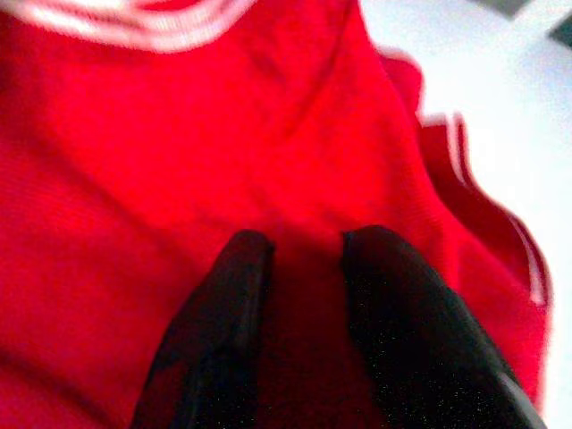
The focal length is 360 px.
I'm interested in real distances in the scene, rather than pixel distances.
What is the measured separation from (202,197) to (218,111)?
3.6 cm

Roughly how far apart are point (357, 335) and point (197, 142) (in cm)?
7.7

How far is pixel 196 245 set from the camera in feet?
0.327

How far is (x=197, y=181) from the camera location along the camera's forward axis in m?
0.111

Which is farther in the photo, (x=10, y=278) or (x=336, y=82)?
(x=336, y=82)

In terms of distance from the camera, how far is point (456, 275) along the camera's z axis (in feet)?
0.354

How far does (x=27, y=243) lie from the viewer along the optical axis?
3.40 inches

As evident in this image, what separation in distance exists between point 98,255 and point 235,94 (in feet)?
0.253

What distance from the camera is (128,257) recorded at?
92 mm

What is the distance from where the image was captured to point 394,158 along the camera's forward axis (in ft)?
0.402

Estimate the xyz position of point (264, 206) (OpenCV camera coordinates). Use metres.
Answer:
(-0.006, -0.002, 0.111)

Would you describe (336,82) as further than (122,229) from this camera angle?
Yes

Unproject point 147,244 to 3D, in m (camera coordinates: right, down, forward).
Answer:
(-0.037, 0.008, 0.095)

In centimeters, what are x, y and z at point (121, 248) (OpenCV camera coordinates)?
(-4.2, 0.9, 9.2)

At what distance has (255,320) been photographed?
65mm

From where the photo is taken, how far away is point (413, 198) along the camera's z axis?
0.115 meters

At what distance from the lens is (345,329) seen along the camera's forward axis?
0.086 meters

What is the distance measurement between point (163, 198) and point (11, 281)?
1.59 inches

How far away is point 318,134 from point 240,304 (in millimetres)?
79

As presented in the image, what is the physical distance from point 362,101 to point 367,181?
0.036 metres
